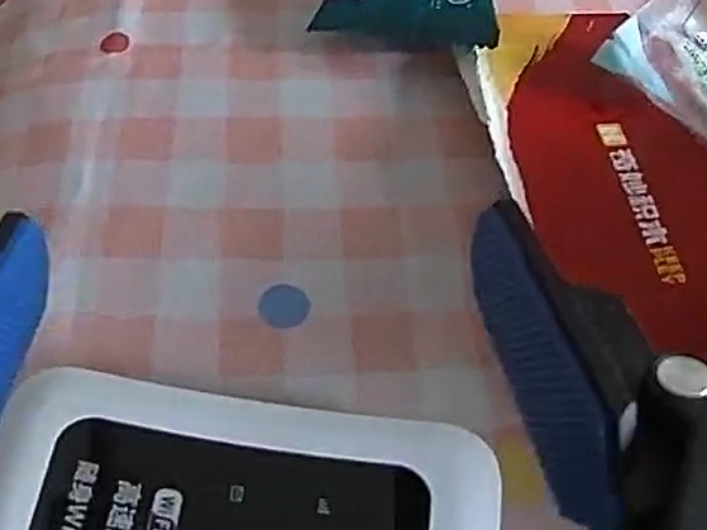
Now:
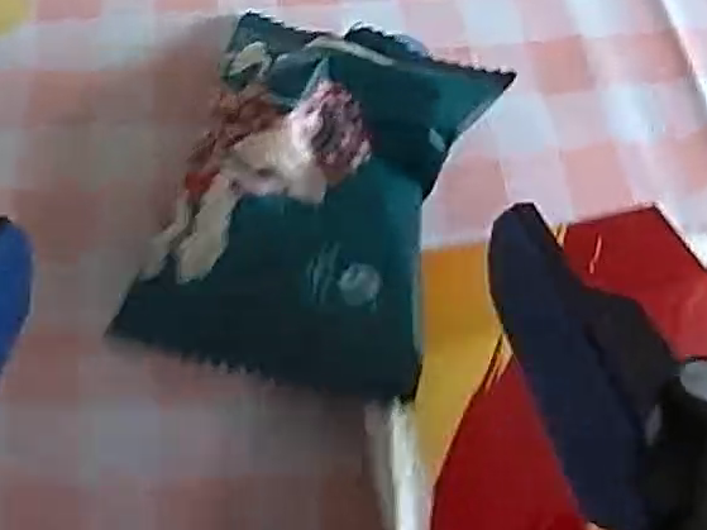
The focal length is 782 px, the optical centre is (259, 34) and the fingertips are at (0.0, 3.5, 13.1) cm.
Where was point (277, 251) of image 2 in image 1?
out of view
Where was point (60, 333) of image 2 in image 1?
[265, 44]
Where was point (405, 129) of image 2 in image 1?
out of view
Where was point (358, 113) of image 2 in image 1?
out of view
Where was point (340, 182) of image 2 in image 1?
out of view
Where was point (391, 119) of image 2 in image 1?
out of view
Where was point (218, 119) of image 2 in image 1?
out of view
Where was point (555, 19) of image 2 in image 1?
out of view
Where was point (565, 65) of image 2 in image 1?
out of view
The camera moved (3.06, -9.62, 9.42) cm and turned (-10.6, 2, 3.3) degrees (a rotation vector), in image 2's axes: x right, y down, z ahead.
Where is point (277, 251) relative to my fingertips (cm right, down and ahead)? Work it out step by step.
Same point in image 1: out of view, so can't triangulate
Estimated depth ≈ 13.3 cm
Right of the camera = (x - centre x) * depth / focal length = (277 - 259) * 13.3 / 782 = 0.3 cm
Down from the camera = (y - centre y) * depth / focal length = (251 - 34) * 13.3 / 782 = 3.7 cm
Offset = (right, down, depth) - fingertips = (0.3, 3.7, 13.3) - (0.0, 3.5, 13.1) = (0.3, 0.2, 0.2) cm
If I closed now, would that point be between the fingertips? yes
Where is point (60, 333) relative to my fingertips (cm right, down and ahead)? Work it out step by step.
Same point in image 1: (265, 44)
Lens distortion: large, but it mostly cancels out here
Corrected for the turn = (265, 44) rotated by (10.6, -2, -3.3) degrees = (234, -102)
Parallax in y = -102 - 333 = -435 px
Pixels from centre = -102 - 34 = -136 px
Depth = (focal length * move down - pixels from centre * move ahead) / parallax = (782 * (-9.62) - (-136) * 9.42) / (-435) = (-7522.84 - (-1281.12)) / (-435) = -6241.72 / (-435) = 14.3 cm
Right of the camera ≈ -3.9 cm
Down from the camera ≈ 5.9 cm
Offset = (right, down, depth) - fingertips = (-3.9, 5.9, 14.3) - (0.0, 3.5, 13.1) = (-3.9, 2.4, 1.2) cm
If I closed now, would that point be between the fingertips? no
